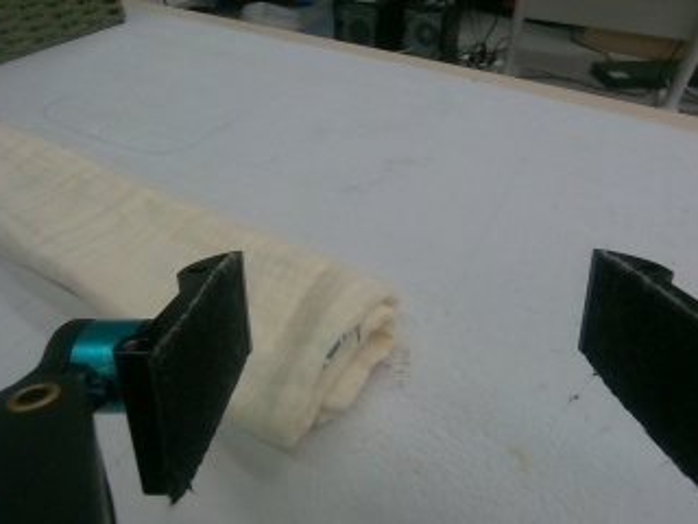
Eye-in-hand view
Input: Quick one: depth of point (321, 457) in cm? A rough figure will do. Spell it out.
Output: seventeen centimetres
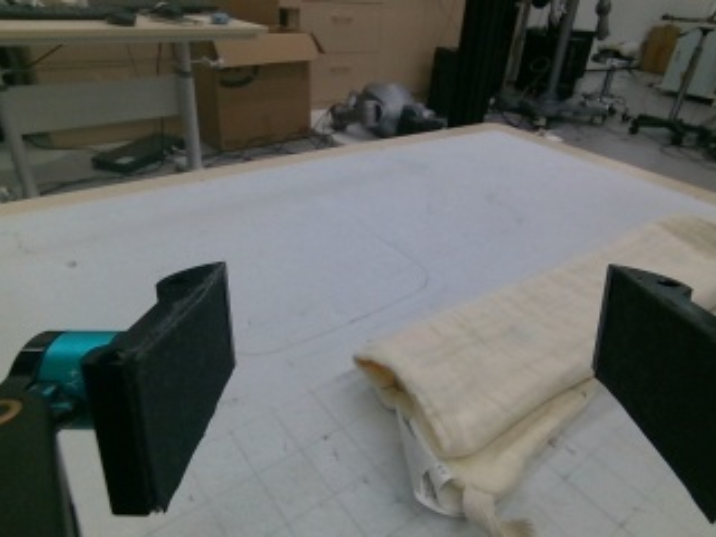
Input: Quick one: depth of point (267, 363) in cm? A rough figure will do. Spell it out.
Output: twenty-four centimetres
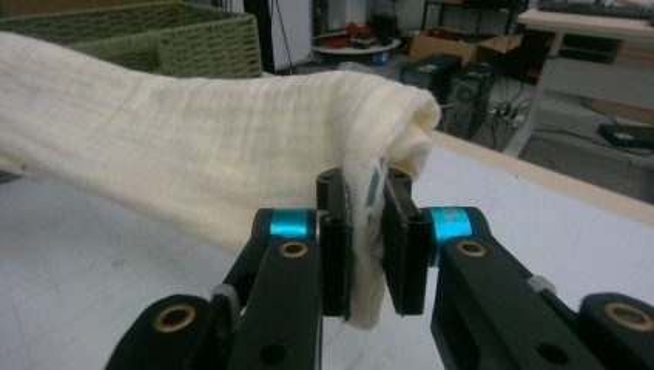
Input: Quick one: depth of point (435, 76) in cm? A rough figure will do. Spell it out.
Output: one hundred sixty-one centimetres
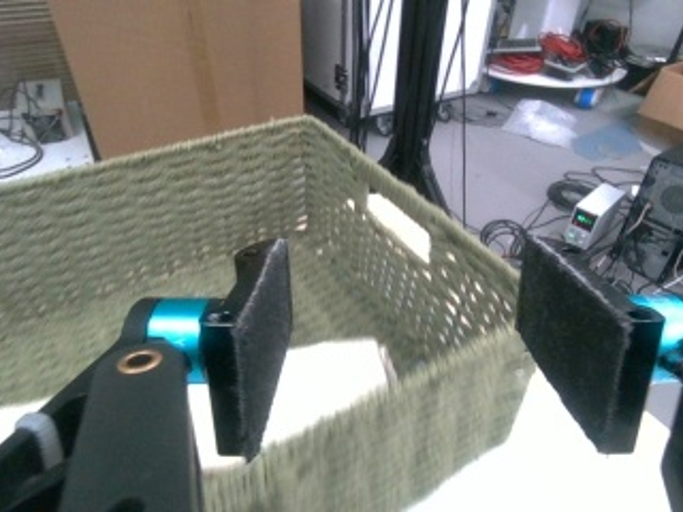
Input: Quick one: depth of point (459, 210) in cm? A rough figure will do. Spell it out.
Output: one hundred seventy centimetres
